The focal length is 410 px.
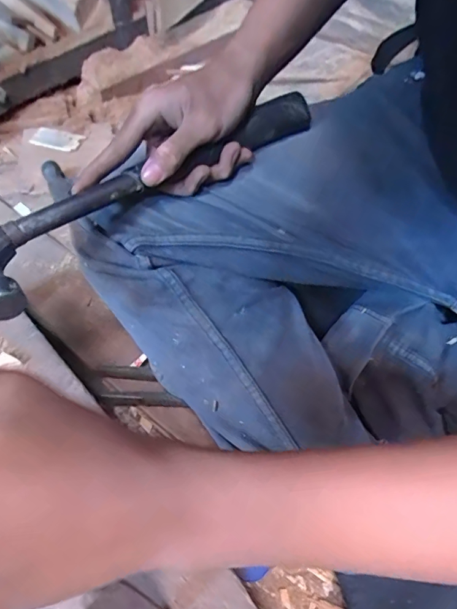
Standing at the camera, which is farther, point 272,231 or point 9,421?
point 272,231

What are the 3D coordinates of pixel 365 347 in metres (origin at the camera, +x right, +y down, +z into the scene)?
(0.132, 0.046, 0.414)

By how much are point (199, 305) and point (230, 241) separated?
0.208 feet

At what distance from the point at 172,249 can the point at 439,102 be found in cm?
24.3

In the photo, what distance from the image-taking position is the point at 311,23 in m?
0.393

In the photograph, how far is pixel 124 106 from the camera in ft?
2.425

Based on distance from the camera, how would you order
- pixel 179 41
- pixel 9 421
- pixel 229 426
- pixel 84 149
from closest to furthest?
pixel 9 421, pixel 229 426, pixel 84 149, pixel 179 41

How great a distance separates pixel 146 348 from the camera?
1.300 feet

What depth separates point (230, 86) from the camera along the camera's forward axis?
34.1cm

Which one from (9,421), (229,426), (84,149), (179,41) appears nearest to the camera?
(9,421)

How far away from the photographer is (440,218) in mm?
358

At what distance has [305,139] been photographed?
40.2 centimetres

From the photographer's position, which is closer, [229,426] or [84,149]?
[229,426]

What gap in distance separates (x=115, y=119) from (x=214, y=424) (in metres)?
0.581

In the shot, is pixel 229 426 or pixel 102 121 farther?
pixel 102 121

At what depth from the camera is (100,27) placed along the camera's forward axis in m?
0.756

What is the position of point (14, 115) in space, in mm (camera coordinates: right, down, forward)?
(-345, -294, 680)

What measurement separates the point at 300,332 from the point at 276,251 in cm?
7.5

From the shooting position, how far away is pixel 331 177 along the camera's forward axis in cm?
38.6

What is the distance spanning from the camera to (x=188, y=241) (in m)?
0.361

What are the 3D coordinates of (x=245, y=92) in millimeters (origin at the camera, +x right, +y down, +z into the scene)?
(10, -159, 349)

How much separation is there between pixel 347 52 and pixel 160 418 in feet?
2.637

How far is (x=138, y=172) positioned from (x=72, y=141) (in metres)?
0.426
